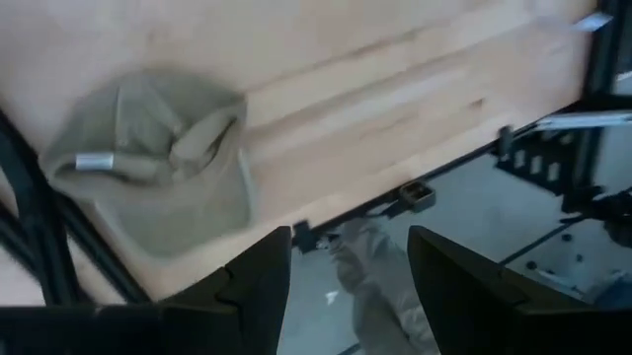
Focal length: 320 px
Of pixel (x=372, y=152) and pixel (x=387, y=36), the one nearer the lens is pixel (x=387, y=36).
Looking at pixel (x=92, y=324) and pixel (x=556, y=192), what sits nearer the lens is pixel (x=92, y=324).
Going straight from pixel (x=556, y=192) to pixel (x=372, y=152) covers 20.7 inches.
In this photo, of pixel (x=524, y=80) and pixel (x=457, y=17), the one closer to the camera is pixel (x=457, y=17).
